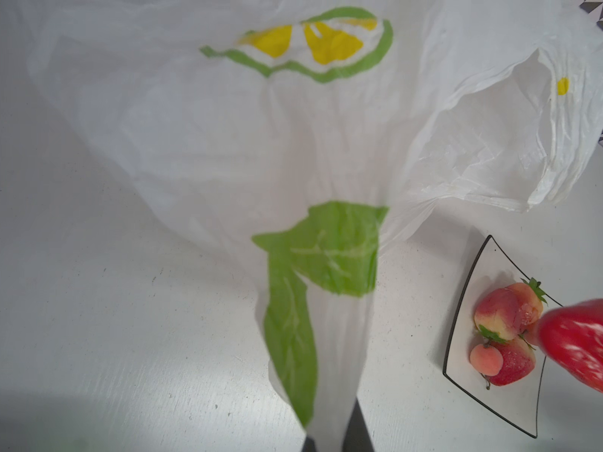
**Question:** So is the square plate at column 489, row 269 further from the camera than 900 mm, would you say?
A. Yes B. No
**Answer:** B

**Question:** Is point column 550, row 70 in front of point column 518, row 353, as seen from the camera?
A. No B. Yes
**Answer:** B

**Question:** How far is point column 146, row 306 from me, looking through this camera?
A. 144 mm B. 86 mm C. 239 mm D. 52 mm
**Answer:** C

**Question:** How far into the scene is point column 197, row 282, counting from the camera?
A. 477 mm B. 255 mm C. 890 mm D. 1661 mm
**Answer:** B

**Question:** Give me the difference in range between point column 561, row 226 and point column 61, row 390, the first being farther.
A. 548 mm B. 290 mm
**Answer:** B

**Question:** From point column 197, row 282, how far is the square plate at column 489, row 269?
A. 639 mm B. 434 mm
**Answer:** B

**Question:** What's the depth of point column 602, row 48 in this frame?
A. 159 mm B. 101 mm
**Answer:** A

